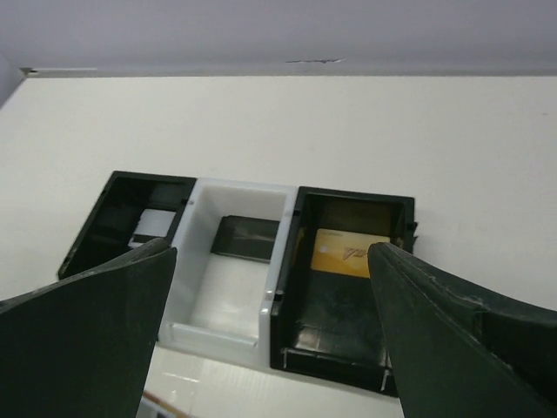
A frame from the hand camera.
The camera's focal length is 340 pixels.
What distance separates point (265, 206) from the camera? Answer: 402 millimetres
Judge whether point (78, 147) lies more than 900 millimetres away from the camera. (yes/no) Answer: no
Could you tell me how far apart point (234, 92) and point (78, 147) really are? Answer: 285 millimetres
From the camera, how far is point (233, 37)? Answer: 591 millimetres
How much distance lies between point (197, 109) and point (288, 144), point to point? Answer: 185 millimetres
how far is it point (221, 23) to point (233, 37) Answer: 30 millimetres
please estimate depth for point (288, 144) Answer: 508 millimetres
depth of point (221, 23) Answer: 572 millimetres
